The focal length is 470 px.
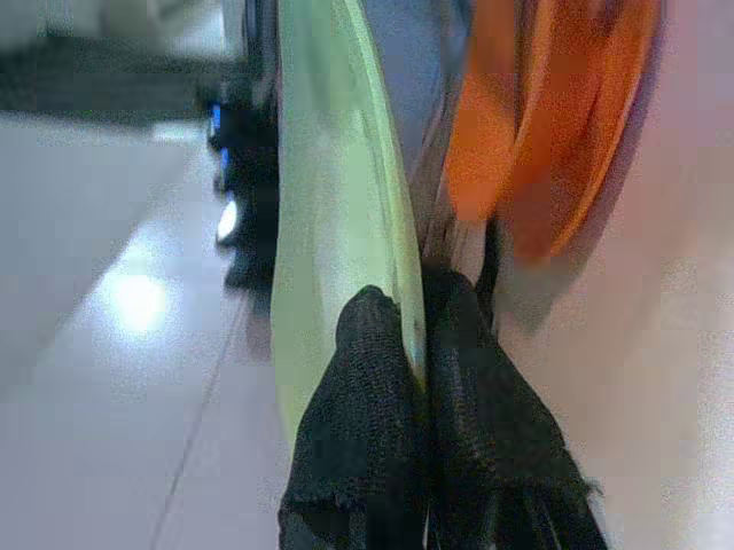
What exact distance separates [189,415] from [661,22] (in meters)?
0.743

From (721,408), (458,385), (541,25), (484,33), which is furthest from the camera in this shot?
(484,33)

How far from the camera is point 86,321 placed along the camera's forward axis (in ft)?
2.754

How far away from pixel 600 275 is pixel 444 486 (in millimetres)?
226

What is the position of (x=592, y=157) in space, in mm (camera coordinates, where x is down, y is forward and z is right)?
(-67, 251, 123)

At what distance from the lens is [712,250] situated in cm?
17.4

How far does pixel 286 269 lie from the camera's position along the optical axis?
0.221 m

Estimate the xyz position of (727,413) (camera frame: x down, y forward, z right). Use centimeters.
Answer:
(4.7, 16.1, 12.6)

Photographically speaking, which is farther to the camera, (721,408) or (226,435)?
(226,435)

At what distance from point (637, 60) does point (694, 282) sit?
11.3 cm

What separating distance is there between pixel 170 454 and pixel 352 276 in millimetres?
646

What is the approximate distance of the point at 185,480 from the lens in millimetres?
650

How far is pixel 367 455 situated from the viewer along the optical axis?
5.7 centimetres

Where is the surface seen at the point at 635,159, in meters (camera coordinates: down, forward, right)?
(-0.059, 0.225, 0.132)

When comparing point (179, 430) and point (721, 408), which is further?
point (179, 430)

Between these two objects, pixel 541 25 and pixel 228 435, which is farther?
pixel 228 435

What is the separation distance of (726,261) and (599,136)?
10.5 cm

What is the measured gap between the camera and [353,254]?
157mm

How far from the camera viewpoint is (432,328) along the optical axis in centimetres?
7.3

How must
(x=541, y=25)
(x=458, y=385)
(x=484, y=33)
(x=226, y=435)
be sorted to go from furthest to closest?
(x=226, y=435)
(x=484, y=33)
(x=541, y=25)
(x=458, y=385)

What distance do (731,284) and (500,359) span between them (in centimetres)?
14.8

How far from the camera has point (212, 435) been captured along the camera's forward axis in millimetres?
704

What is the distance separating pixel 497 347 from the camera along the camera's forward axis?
0.070 metres
